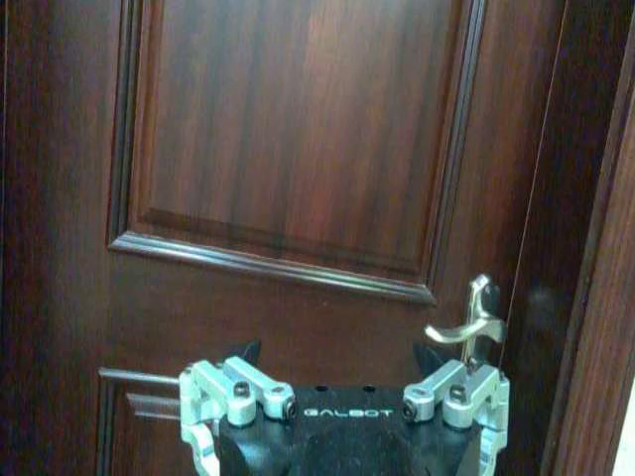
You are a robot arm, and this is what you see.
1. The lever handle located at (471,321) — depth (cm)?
46.1 cm
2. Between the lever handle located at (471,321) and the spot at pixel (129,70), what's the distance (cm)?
51.5 cm
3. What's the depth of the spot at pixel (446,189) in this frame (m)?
0.448 m
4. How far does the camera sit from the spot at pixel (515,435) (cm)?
43.6 cm
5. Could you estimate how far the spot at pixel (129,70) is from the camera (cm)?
39.0 cm
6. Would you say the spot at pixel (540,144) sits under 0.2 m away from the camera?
nope
